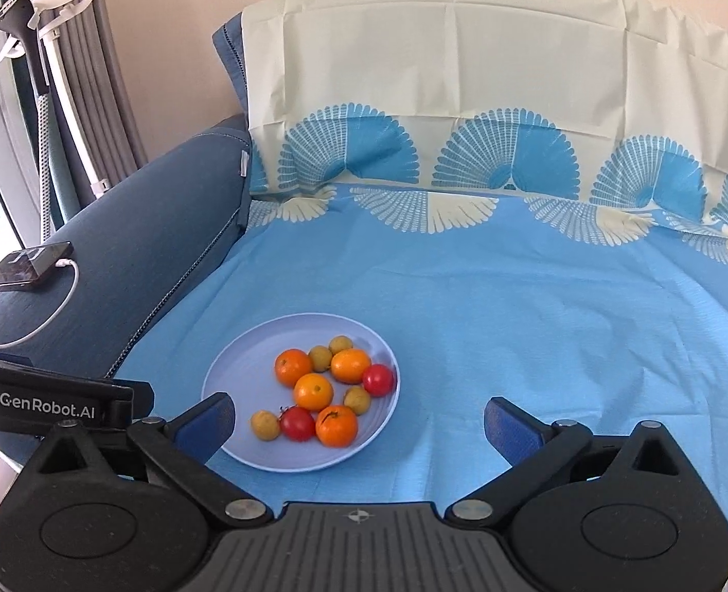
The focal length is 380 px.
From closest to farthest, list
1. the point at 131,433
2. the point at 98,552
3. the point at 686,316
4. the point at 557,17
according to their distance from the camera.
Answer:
the point at 98,552, the point at 131,433, the point at 686,316, the point at 557,17

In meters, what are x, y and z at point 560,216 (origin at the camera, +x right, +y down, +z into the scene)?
(0.320, -0.132, 0.566)

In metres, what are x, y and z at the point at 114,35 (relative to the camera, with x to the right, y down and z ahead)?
(-0.687, -0.732, 0.720)

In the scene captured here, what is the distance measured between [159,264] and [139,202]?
10.4cm

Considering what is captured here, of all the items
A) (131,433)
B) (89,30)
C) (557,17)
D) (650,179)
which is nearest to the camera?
(131,433)

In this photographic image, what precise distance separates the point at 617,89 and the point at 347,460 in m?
0.709

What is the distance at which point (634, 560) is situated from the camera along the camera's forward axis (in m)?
0.036

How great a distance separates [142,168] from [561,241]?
698 millimetres

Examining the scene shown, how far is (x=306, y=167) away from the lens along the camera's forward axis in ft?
2.190

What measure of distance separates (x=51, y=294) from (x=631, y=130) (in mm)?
889

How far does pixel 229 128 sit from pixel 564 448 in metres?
0.796

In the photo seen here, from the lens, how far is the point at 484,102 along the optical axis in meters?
0.570

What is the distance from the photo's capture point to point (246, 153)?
2.203ft

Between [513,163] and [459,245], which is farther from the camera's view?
[513,163]

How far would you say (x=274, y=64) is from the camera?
595mm

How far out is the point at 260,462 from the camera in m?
0.310

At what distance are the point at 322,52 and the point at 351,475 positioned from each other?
64.1cm

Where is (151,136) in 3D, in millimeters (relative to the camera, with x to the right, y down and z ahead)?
(-609, -465, 924)

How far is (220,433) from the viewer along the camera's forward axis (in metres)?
0.115

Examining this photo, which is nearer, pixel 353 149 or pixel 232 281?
pixel 232 281

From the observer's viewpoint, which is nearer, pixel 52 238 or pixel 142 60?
pixel 52 238

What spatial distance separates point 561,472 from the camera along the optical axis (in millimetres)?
68

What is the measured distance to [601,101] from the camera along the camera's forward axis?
20.39 inches
